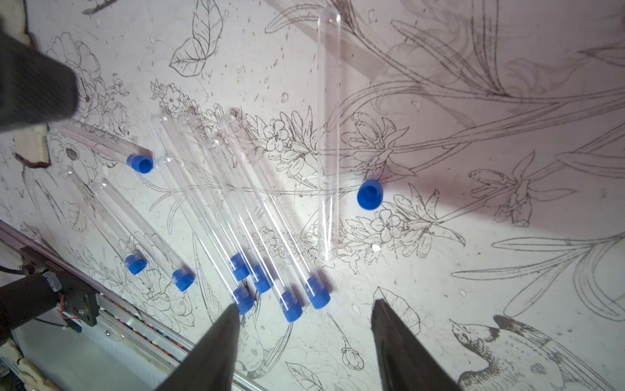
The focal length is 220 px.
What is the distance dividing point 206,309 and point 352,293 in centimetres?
17.7

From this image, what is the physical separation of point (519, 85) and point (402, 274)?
0.121 meters

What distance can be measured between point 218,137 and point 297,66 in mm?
87

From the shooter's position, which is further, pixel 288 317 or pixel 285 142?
pixel 288 317

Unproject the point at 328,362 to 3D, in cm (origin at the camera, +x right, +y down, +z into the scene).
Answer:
(2.0, 14.7, 20.3)

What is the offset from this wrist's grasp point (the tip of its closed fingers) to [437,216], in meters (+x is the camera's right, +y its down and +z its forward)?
(0.082, -0.036, 0.044)

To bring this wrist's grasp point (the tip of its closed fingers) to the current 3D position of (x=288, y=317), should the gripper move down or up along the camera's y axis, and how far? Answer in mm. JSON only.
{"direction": "down", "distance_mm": 50}

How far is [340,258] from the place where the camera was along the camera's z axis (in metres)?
0.172

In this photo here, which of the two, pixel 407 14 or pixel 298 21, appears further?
pixel 298 21

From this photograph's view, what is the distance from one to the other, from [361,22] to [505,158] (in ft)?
0.354

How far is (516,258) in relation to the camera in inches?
5.08

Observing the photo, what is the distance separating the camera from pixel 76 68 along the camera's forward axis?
0.774 feet

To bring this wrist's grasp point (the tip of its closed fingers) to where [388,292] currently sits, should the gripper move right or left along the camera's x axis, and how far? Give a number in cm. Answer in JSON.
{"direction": "right", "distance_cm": 6.0}

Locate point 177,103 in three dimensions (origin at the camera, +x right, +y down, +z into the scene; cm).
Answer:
(-11.5, -7.3, 19.5)

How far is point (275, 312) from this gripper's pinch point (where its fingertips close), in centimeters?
13.5

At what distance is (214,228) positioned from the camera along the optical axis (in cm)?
21.4

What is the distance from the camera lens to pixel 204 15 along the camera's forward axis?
16.6 cm

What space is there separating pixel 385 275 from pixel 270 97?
0.148 m

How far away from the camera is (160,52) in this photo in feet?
0.622

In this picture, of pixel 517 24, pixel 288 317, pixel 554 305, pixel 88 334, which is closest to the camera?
pixel 517 24

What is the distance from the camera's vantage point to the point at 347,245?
0.167 meters

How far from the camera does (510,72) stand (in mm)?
111

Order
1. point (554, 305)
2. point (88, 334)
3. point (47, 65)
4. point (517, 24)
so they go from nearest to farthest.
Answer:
point (47, 65) → point (517, 24) → point (554, 305) → point (88, 334)

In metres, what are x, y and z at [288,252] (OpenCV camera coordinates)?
(-0.016, 0.049, 0.189)

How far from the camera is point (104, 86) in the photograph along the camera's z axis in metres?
0.226

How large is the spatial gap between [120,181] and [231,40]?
0.206 meters

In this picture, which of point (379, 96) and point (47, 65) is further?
point (379, 96)
